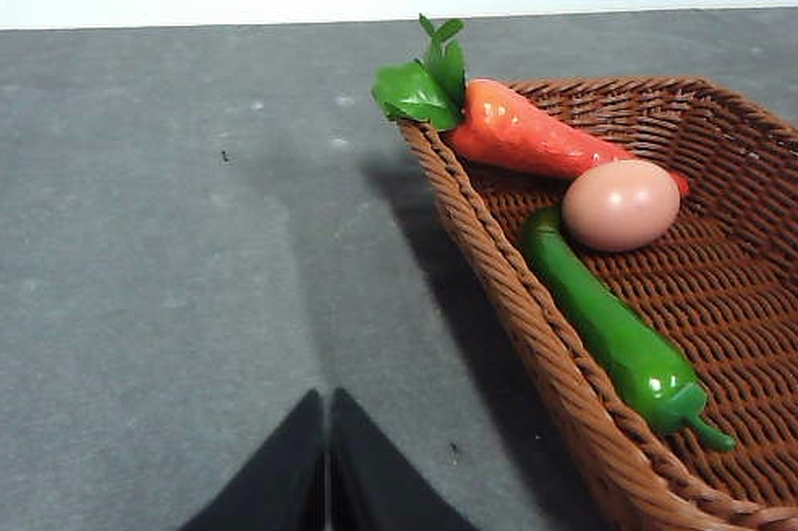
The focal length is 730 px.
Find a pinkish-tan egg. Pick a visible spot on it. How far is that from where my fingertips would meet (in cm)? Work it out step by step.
Where the fingertips would meet: pixel (333, 409), depth ~ 12.3 cm
Pinkish-tan egg: pixel (622, 204), depth ~ 34.6 cm
Forward = object depth - fingertip depth = 34.6 - 12.3 = 22.3 cm
Right of the fingertips ~ 13.7 cm
Down from the fingertips ~ -4.3 cm
Total distance = sqrt(forward**2 + right**2 + down**2) = sqrt(22.3**2 + 13.7**2 + (-4.3)**2) = 26.5 cm
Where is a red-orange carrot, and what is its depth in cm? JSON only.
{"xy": [534, 135], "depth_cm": 37.3}
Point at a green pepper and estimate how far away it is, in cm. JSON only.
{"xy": [615, 331], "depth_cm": 27.4}
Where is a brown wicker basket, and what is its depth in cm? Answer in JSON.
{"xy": [704, 313], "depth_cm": 33.0}
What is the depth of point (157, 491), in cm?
25.8
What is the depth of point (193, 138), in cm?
50.1
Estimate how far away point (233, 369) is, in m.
0.309
